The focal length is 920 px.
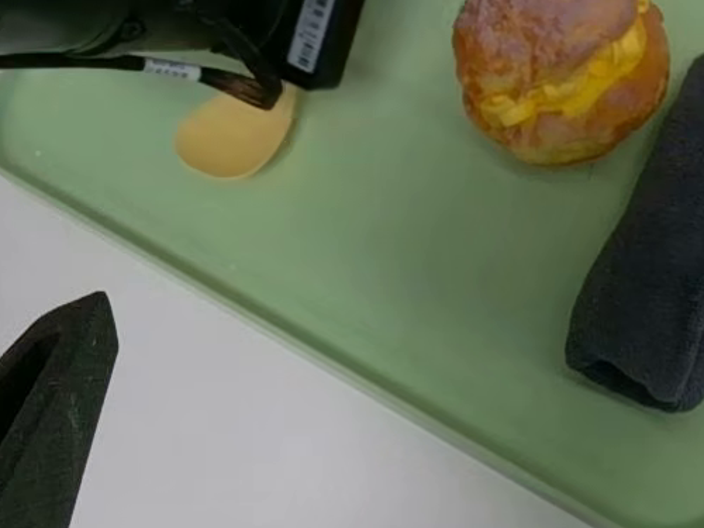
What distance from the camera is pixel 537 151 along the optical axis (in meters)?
0.340

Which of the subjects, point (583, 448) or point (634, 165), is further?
point (634, 165)

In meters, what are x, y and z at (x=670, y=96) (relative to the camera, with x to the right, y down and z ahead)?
(0.121, -0.063, 0.349)

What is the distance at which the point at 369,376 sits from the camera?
35.7 centimetres

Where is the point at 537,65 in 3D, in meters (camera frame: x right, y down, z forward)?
(0.063, -0.067, 0.317)

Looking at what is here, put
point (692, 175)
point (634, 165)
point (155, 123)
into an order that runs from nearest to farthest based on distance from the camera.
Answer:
point (692, 175), point (634, 165), point (155, 123)

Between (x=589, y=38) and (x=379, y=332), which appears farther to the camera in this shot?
(x=379, y=332)

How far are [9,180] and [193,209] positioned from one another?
0.099 m

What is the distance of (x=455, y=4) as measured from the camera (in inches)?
15.41

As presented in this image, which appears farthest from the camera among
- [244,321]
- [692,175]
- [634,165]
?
[244,321]

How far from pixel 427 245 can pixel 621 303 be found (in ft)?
0.308

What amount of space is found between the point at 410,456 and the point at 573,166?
0.128m

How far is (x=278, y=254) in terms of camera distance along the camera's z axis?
1.265 ft

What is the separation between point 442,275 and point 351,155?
0.067 metres

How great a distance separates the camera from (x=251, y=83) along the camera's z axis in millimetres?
338

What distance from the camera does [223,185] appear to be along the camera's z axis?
404 mm

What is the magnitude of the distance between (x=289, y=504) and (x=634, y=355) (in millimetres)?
148

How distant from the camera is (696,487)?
0.306 m

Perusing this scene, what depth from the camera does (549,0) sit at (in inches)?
12.31

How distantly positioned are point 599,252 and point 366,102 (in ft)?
0.415

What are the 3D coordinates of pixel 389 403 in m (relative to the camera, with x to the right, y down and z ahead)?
(0.014, 0.054, 0.348)

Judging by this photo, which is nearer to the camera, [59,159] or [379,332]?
[379,332]

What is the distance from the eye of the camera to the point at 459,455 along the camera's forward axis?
1.107ft
